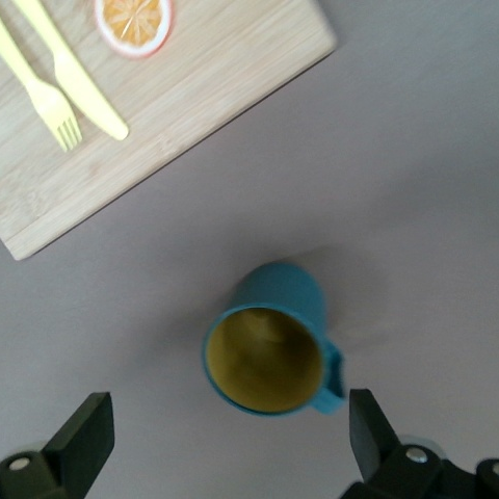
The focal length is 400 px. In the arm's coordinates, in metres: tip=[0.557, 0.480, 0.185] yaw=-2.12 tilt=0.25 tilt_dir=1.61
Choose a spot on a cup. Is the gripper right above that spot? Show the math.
Cup: at (266, 347)
Where the gripper would land: (285, 275)
Offset right in the image ~ -0.016 m
Offset up in the image ~ -0.062 m
Image right, in the arm's axes = (cos(yaw), sin(yaw)) = (cos(-2.12), sin(-2.12)) = (-0.522, -0.853)
Image up, in the arm's axes = (-sin(yaw), cos(yaw)) = (0.853, -0.522)
Move = offset right * image right + offset up * image up = -0.016 * (-0.522, -0.853) + (-0.062) * (0.853, -0.522) = (-0.045, 0.046) m
New position = tip + move = (0.557, 0.480) + (-0.045, 0.046) = (0.512, 0.526) m
Distance to move = sqrt((-0.045)**2 + 0.046**2) = 0.064 m
Lined up (within 0.02 m)? 0.064 >= 0.02, so no
